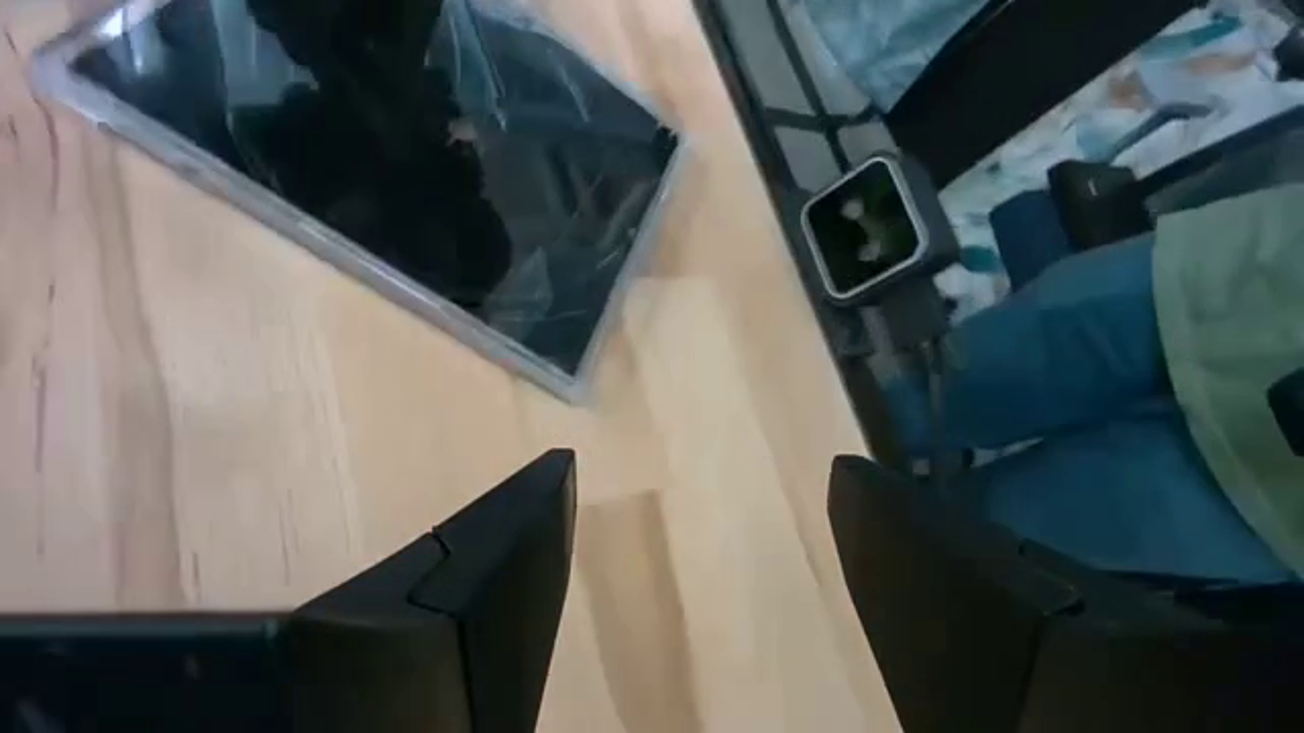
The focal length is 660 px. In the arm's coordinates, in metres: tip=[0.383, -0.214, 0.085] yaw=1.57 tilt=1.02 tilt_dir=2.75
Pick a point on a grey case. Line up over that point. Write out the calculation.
Grey case: at (388, 165)
Going straight down, the gripper lands at: (535, 588)
Gap right in the picture ~ -0.061 m
Gap up in the picture ~ 0.107 m
Picture right, in the arm's axes = (cos(yaw), sin(yaw)) = (cos(1.57), sin(1.57)) = (0.001, 1.000)
Picture up, in the arm's axes = (-sin(yaw), cos(yaw)) = (-1.000, 0.001)
Move = gap right * picture right + gap up * picture up = -0.061 * (0.001, 1.000) + 0.107 * (-1.000, 0.001) = (-0.107, -0.061) m
New position = tip + move = (0.383, -0.214) + (-0.107, -0.061) = (0.276, -0.275) m
Distance to move = sqrt((-0.107)**2 + (-0.061)**2) = 0.123 m
Already lined up (within 0.02 m)? 0.123 >= 0.02, so no
